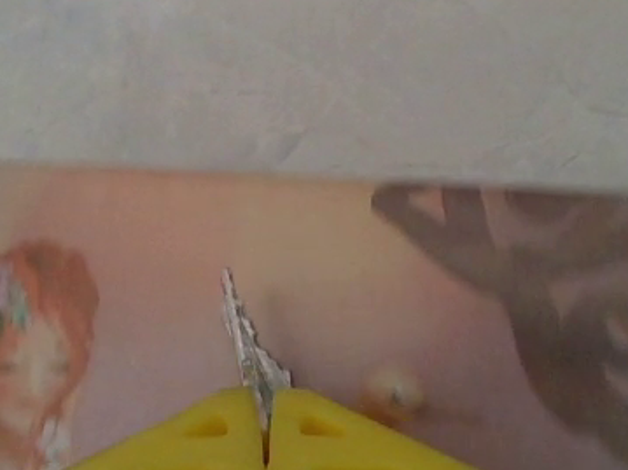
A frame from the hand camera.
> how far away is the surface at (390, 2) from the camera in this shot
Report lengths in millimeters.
roughly 218 mm
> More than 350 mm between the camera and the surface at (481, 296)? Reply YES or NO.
NO
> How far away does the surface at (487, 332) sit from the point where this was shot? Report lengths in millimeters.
roughly 189 mm
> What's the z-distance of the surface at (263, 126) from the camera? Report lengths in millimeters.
roughly 216 mm
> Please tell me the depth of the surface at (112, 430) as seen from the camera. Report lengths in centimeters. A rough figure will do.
roughly 20 cm
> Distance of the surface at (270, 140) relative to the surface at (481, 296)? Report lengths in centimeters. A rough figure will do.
roughly 8 cm
